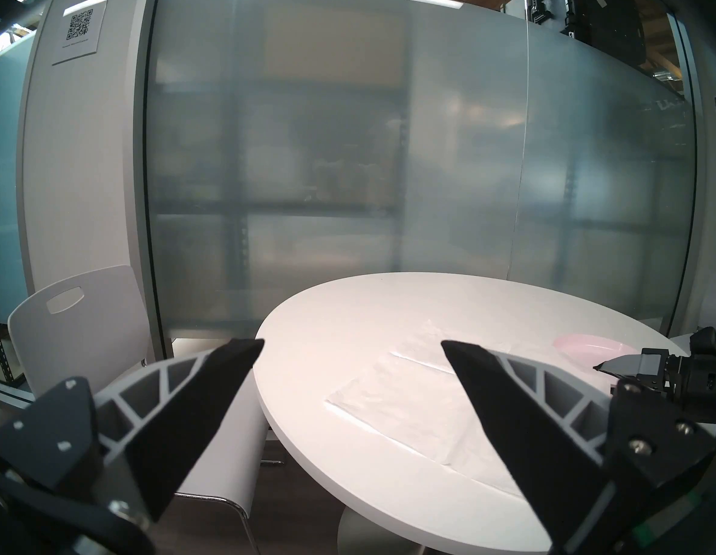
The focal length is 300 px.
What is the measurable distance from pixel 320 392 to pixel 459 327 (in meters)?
0.340

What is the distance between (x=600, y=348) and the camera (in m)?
0.502

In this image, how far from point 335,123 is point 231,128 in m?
0.349

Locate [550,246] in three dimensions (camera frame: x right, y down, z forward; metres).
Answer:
(0.804, -0.126, 1.165)

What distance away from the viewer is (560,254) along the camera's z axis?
118.2 centimetres

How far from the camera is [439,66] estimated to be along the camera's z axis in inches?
36.69

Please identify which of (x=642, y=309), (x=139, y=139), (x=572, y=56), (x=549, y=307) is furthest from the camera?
(x=642, y=309)

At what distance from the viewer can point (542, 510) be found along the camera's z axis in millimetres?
64

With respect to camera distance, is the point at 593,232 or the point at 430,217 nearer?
the point at 430,217

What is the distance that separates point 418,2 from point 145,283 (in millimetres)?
1370

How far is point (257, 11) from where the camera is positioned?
0.808m

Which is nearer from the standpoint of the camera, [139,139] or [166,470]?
[166,470]

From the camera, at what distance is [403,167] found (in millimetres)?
1013

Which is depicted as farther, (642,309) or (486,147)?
(642,309)

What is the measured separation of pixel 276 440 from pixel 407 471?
107.3 cm

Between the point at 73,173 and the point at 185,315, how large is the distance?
0.637 m

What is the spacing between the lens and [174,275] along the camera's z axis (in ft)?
3.321

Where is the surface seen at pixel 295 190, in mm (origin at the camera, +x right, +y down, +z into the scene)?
(-214, -298, 989)

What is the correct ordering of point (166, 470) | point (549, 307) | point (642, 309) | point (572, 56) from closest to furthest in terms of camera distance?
point (166, 470)
point (549, 307)
point (572, 56)
point (642, 309)

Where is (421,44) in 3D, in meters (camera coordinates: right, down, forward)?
(0.221, -0.798, 0.904)

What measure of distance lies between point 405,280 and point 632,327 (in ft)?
1.972

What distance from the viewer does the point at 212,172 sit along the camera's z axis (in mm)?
936

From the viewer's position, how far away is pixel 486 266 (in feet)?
3.784
